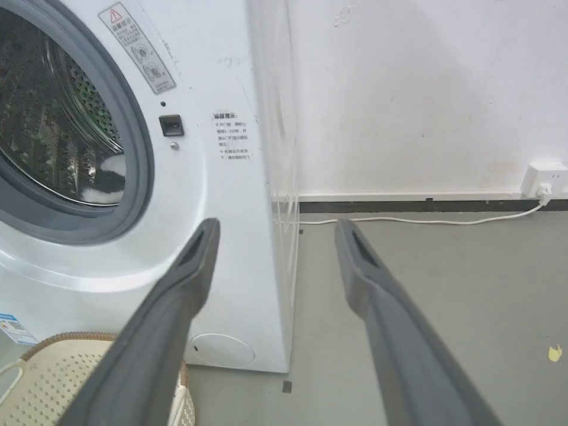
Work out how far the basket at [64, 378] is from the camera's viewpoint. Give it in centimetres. 49.7 cm
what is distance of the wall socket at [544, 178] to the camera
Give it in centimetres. 80.8 cm
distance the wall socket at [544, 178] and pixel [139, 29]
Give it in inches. 40.0 in
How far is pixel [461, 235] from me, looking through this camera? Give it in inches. 32.5 in
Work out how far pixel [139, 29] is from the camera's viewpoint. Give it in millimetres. 247 mm
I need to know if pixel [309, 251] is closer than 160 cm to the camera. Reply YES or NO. YES
